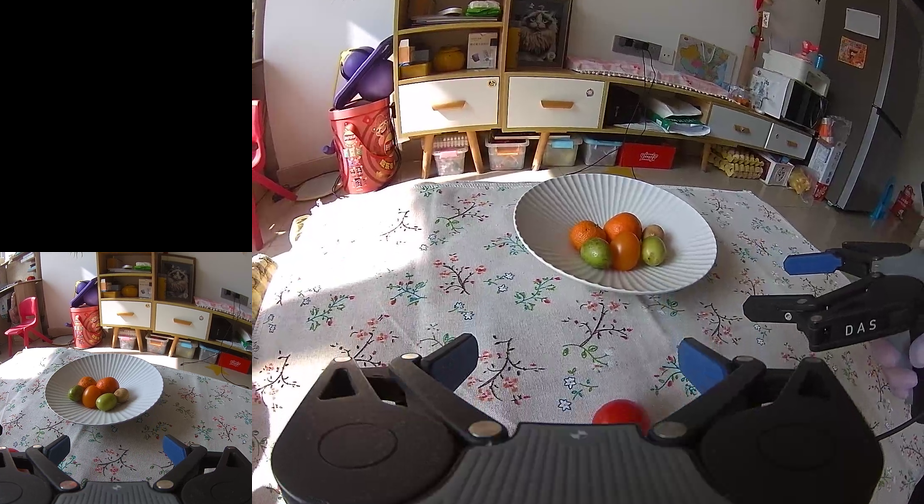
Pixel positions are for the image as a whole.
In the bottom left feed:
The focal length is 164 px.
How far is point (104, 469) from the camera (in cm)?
20.0
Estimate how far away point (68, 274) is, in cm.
116.1
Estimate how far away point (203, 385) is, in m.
0.34
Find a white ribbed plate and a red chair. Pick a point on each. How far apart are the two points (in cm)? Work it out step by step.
White ribbed plate: at (139, 373), depth: about 32.0 cm
Red chair: at (26, 320), depth: about 127.3 cm
Offset in the image plane: about 115.6 cm
Depth offset = 127.3 - 32.0 = 95.3 cm
Distance = sqrt(offset in the image plane^2 + depth offset^2) = sqrt(115.6^2 + 95.3^2) = 149.8 cm
